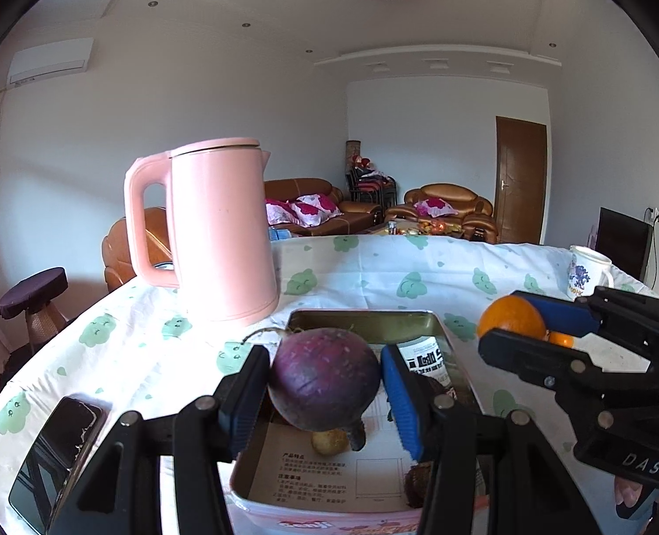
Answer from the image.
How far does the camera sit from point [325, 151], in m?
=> Point [325, 151] sits about 4.037 m away.
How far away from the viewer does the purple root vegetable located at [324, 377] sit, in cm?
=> The purple root vegetable located at [324, 377] sits about 9.6 cm away.
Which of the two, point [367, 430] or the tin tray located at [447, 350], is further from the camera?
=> That would be the tin tray located at [447, 350].
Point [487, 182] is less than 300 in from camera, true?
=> Yes
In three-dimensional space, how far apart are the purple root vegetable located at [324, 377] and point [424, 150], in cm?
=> I'd say 461.4 cm.
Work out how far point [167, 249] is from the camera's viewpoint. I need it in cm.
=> Roughly 103.9 cm from the viewpoint.
